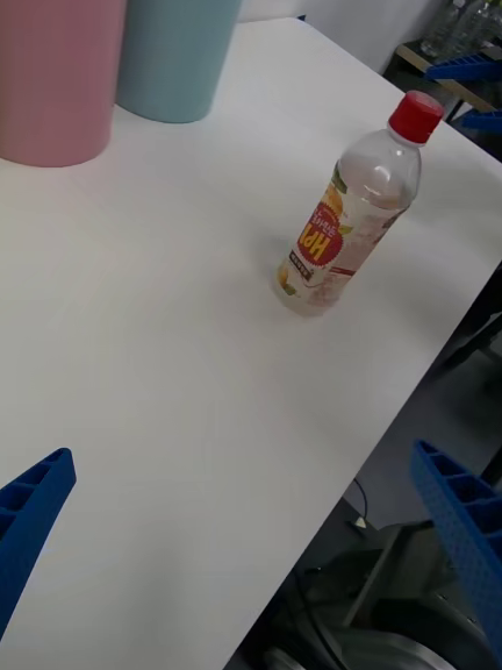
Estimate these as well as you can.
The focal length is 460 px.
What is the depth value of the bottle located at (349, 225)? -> Around 34.6 centimeters.
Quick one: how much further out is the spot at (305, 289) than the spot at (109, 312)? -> Around 5.3 centimeters.
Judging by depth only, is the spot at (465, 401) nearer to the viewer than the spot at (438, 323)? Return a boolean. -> False
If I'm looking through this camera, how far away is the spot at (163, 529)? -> Around 28.0 centimeters.
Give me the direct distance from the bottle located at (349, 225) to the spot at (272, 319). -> Around 10.9 centimeters.
